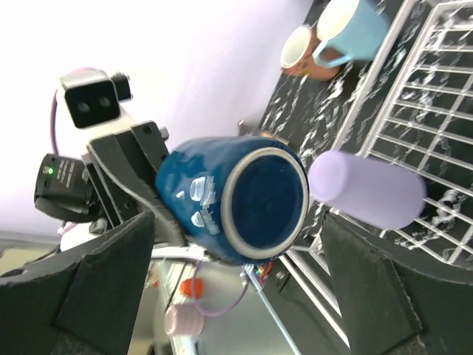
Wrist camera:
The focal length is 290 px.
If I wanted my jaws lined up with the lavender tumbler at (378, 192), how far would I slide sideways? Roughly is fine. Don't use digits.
right: sixteen centimetres

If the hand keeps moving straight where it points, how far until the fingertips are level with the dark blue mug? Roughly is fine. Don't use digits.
two centimetres

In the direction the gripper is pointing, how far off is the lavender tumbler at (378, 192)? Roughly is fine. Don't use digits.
twelve centimetres

